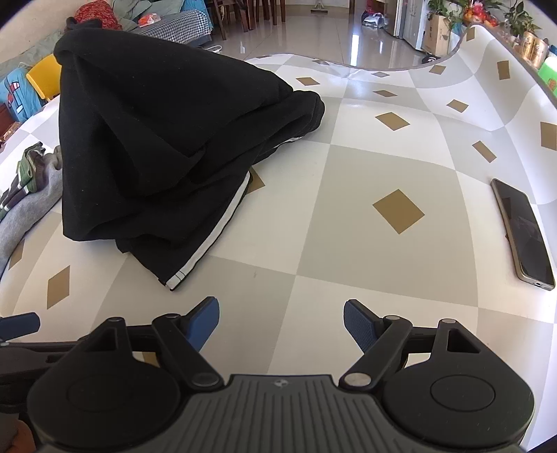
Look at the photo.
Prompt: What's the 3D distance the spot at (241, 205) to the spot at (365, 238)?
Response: About 12.8 centimeters

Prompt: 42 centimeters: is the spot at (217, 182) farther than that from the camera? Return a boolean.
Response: False

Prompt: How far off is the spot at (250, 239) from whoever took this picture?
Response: About 24.0 centimeters

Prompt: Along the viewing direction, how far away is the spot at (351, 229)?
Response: About 24.0 centimeters

